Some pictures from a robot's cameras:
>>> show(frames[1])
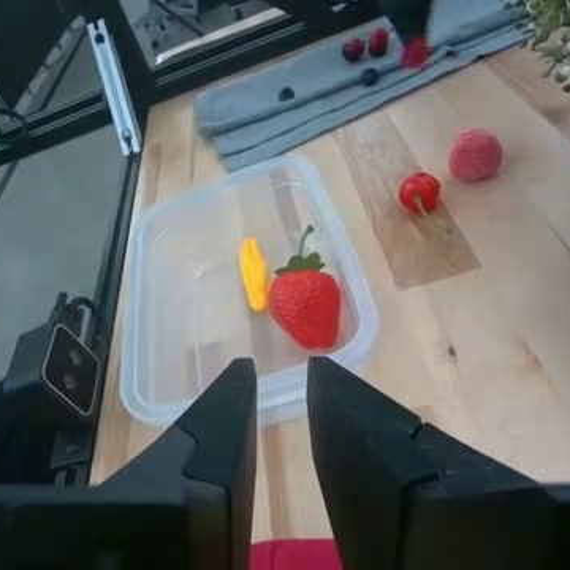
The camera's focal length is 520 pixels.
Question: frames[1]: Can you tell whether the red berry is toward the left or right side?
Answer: right

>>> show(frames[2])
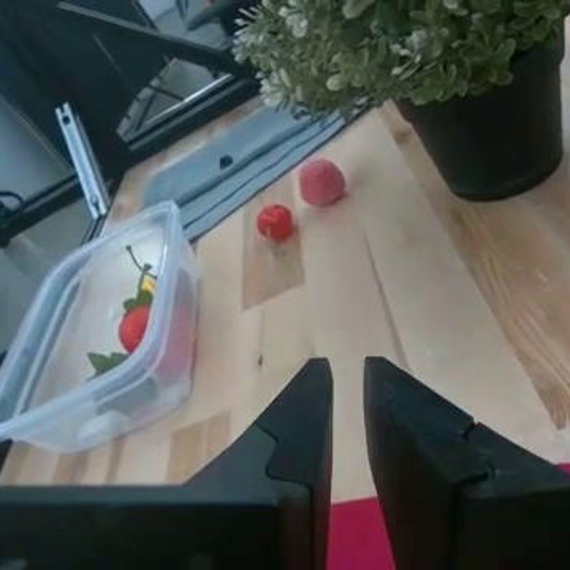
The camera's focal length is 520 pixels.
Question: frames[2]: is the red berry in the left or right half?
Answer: left

